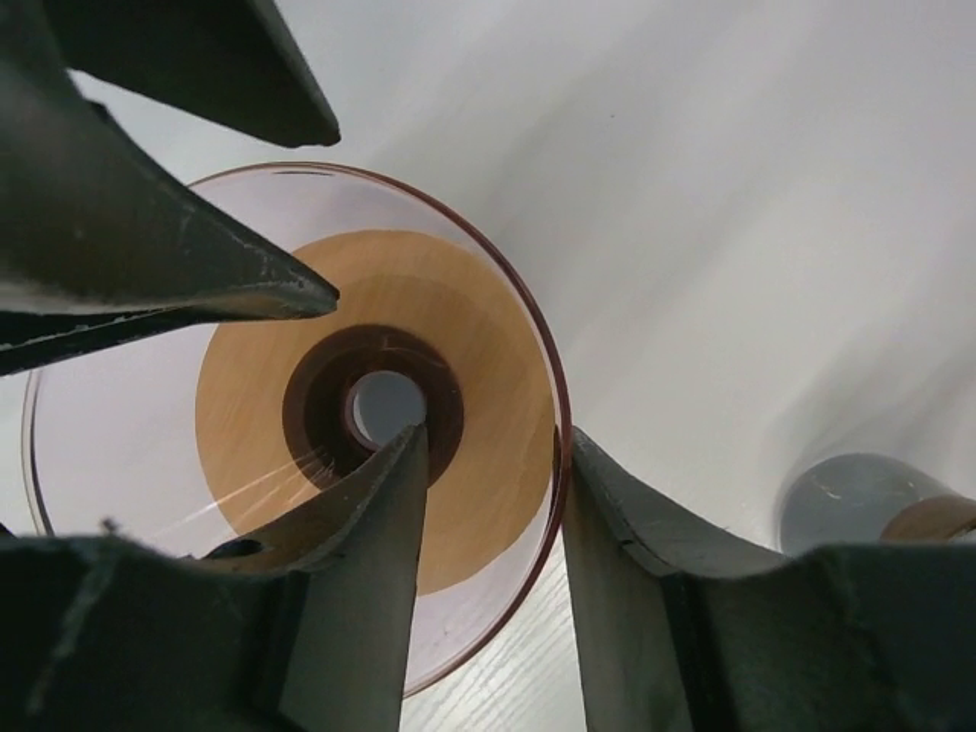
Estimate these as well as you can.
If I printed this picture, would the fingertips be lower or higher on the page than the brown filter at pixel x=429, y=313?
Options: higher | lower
lower
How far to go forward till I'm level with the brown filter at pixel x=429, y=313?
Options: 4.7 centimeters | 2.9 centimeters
4.7 centimeters
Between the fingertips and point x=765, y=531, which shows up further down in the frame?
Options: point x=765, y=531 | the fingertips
point x=765, y=531
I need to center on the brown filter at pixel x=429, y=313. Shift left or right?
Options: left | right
left
